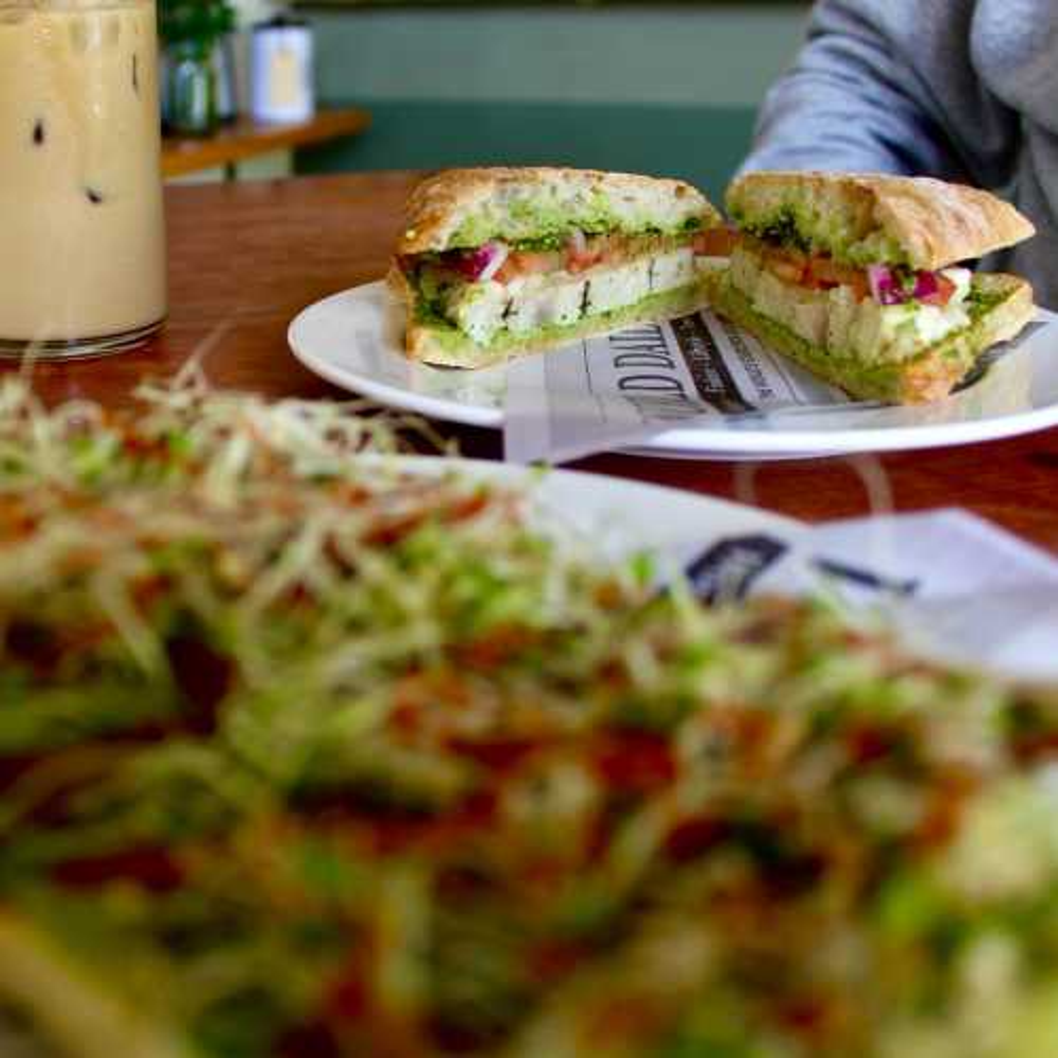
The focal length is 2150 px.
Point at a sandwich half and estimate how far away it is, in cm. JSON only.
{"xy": [542, 259], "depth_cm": 69.6}
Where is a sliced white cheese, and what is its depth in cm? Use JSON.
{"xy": [851, 314], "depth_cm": 64.9}
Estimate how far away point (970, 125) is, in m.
0.90
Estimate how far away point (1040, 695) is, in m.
0.39
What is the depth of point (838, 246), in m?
0.68
